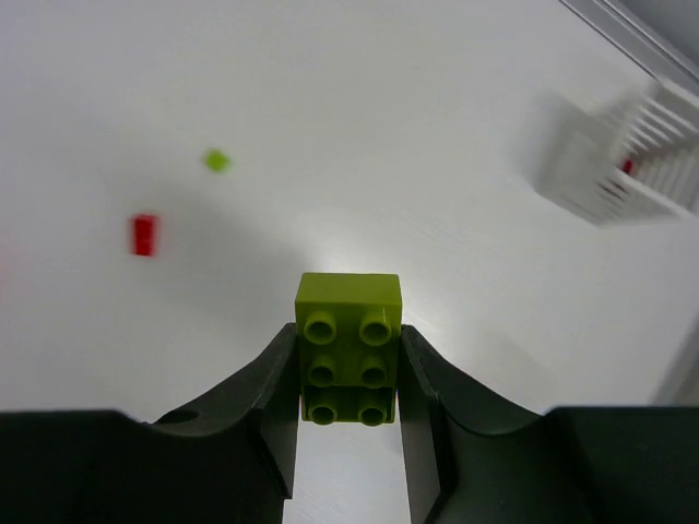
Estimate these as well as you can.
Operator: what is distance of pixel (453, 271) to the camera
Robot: 403mm
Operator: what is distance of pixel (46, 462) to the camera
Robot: 31mm
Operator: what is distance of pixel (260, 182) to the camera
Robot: 376mm
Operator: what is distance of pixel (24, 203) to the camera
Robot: 347mm
